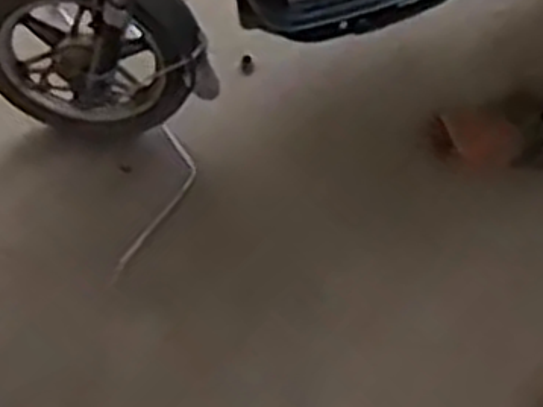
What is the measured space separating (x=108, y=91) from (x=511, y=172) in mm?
615

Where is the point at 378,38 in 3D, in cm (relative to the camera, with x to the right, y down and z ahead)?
(16.8, -25.9, 167.2)

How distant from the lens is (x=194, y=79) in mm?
1530

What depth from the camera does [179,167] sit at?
163.1 cm

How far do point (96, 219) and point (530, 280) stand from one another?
0.645 metres

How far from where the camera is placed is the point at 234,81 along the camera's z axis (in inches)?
67.22

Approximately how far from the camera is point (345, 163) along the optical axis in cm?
161.6

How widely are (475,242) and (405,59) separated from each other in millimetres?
308

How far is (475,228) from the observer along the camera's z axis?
5.204 feet

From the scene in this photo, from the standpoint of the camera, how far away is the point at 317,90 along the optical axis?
1.665 metres

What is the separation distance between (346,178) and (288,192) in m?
0.090

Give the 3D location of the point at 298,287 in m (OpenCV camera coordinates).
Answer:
(0.039, 0.121, 1.547)

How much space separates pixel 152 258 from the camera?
1583 mm

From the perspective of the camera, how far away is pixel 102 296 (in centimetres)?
156.1

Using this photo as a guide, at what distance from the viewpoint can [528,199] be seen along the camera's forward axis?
159.8 cm

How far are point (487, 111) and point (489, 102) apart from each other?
15mm

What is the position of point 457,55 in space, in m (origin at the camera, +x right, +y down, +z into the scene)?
(0.292, -0.232, 1.666)

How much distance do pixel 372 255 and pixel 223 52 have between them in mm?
417
